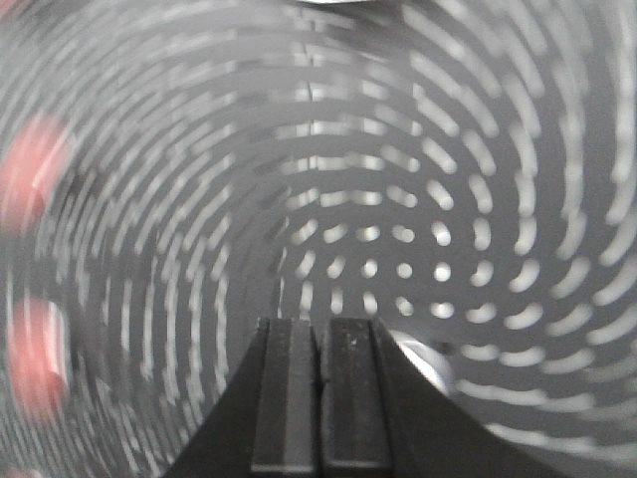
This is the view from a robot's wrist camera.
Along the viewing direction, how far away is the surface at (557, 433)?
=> 18.7 cm
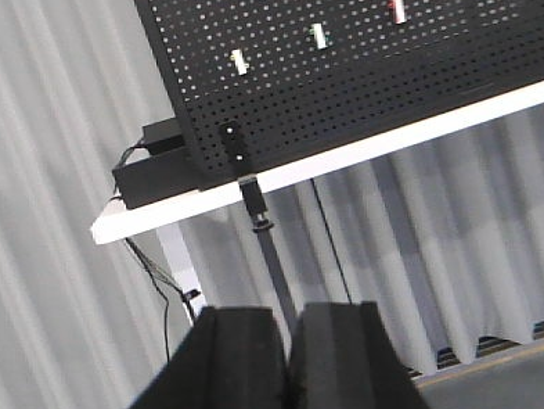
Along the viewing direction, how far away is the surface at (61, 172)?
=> 179.1 cm
